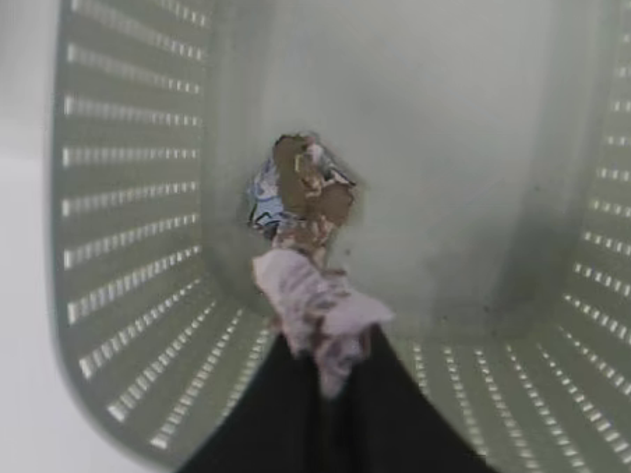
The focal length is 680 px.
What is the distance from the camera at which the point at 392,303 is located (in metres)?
0.23

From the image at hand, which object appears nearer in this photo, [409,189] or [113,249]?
[113,249]

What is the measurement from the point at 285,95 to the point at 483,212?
77 millimetres

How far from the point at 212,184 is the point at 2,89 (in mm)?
78

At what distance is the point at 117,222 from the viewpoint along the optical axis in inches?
6.88

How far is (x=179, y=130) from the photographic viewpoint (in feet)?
0.69

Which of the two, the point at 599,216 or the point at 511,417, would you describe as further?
the point at 599,216

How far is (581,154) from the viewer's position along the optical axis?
22.0 centimetres

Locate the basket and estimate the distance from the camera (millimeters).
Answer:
(134, 240), 184 millimeters

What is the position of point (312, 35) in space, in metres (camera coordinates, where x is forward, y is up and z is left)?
(0.224, 0.067, 0.001)

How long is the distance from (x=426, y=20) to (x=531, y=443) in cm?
13.2

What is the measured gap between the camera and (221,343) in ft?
0.68

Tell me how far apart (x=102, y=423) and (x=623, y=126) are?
0.17m

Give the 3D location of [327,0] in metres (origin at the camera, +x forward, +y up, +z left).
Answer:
(0.223, 0.078, -0.004)

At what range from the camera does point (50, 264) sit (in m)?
0.15

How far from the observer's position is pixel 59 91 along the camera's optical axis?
0.473 ft

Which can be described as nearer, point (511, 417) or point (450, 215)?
point (511, 417)

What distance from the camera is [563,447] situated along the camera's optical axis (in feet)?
0.56
